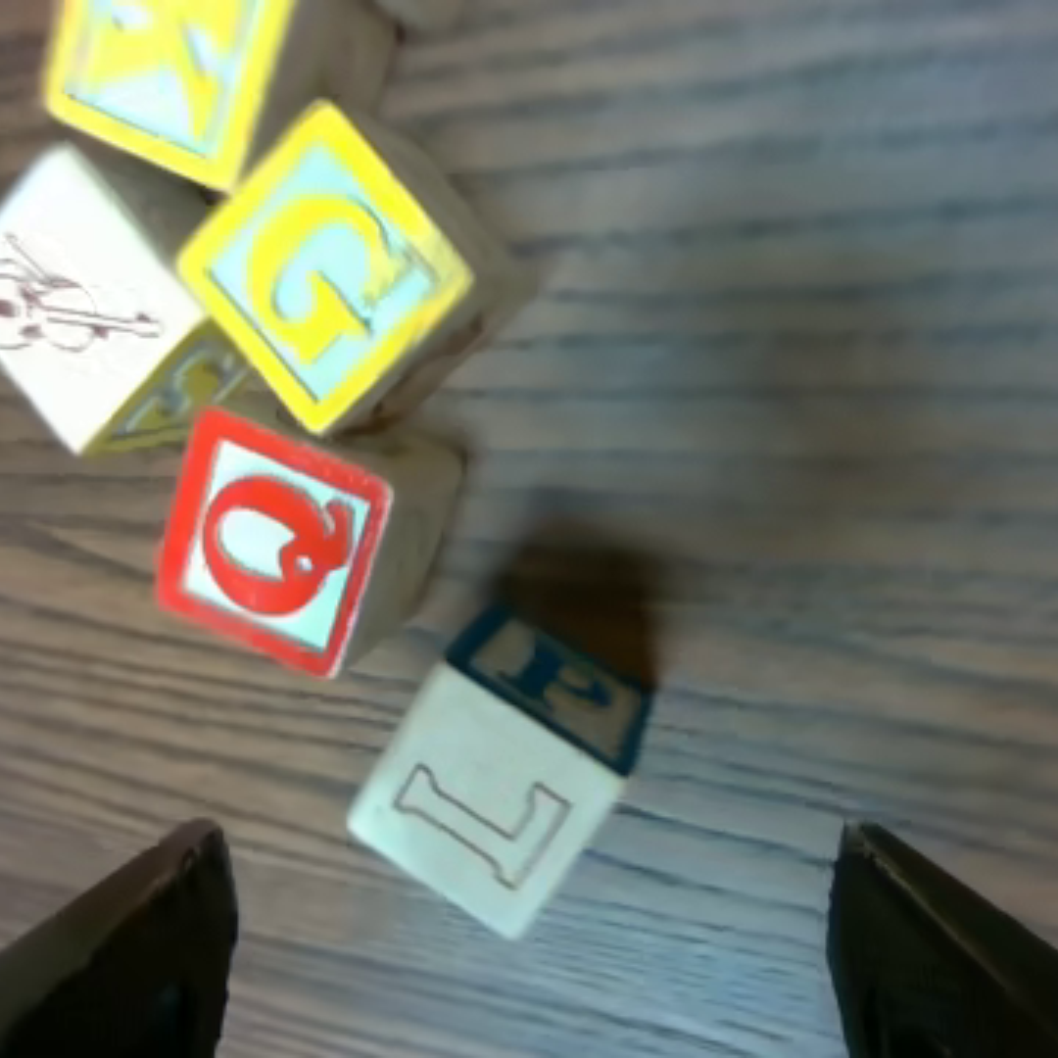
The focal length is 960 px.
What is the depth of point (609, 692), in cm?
14.3
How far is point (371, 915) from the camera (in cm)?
17.2
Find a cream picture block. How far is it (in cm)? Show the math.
Position in the image: (80, 260)
Endpoints: (16, 383), (203, 213)
Size in the image = √((203 − 16)² + (383 − 213)²) = 253 px
Real size ≈ 3.5 cm
Depth = focal length × real size / size in the image = 960 × 3.5 / 253 = 13.3 cm
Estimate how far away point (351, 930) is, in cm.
17.4
